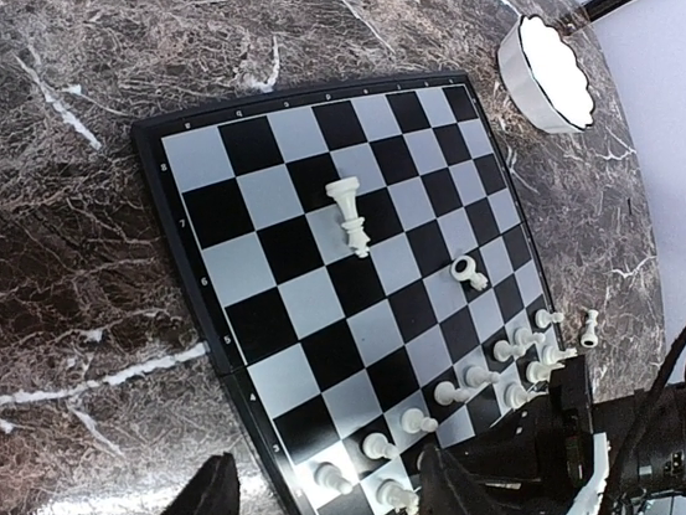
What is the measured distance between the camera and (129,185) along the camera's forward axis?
0.209 metres

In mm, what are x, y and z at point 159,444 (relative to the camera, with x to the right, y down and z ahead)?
(-96, 100, 196)

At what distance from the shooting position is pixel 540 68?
434 millimetres

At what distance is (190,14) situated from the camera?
0.240 metres

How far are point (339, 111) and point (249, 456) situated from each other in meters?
0.217

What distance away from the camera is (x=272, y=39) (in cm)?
26.8

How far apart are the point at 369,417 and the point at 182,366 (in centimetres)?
11.1

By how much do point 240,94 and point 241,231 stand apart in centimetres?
9.4

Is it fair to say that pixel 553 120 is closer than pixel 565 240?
Yes

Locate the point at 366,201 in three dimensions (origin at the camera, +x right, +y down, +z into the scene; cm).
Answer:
(1.5, -3.5, 26.4)

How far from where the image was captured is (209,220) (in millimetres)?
213

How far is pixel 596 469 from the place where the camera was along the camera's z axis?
0.144 metres

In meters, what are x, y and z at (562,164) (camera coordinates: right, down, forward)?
(0.248, -0.103, 0.429)

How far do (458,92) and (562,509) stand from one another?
30.7cm

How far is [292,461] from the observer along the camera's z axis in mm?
214

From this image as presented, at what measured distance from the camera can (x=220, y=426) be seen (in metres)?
0.214

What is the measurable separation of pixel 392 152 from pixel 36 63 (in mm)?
237

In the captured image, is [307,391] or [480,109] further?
[480,109]

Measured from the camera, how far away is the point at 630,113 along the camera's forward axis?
2.101 ft

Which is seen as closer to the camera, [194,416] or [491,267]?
[194,416]

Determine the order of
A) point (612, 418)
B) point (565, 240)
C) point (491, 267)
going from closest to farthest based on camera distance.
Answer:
point (612, 418), point (491, 267), point (565, 240)

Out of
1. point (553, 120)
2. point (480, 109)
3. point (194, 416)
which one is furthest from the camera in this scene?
point (553, 120)

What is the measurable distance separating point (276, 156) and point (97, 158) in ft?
0.335
